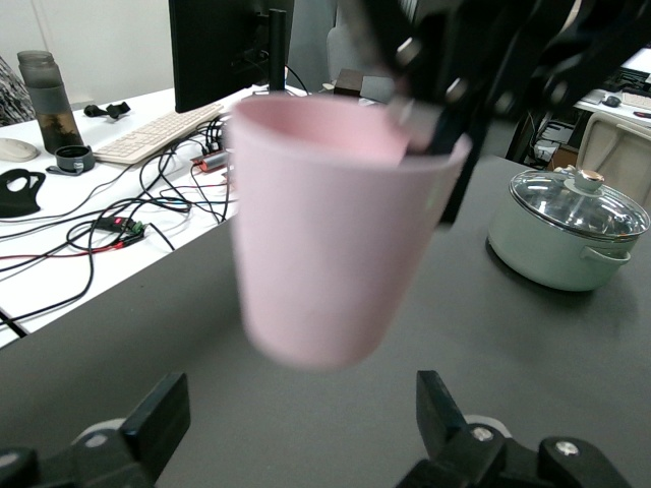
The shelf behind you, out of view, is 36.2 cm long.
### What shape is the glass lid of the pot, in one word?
Round

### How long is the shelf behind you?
36.2 cm

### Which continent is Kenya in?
Africa

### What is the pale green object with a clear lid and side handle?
A cooking pot

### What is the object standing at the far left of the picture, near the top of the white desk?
It is a dark, see-through bottle.

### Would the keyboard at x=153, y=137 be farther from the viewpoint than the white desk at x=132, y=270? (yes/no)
yes

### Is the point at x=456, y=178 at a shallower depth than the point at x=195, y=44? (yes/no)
yes

